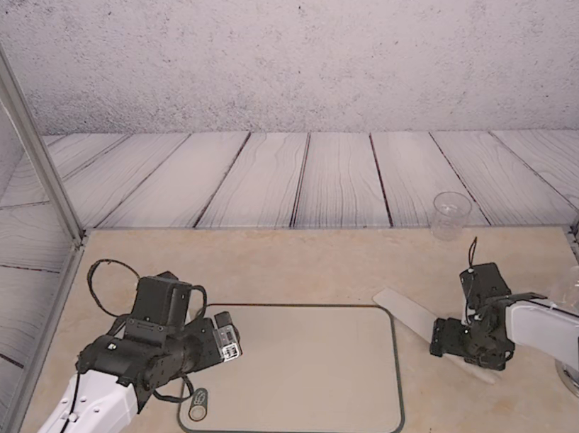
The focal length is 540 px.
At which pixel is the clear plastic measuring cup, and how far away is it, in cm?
(451, 208), 122.1 cm
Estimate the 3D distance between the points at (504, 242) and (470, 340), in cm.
43.4
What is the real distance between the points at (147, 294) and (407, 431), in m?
0.535
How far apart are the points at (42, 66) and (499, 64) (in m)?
0.832
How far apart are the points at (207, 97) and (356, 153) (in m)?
0.320
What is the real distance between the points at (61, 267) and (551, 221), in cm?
114.9
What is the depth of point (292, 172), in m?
1.153
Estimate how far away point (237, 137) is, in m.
1.090
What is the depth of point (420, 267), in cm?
117.2
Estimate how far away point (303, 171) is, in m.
1.150
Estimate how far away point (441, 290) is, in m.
1.119
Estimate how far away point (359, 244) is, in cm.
122.2
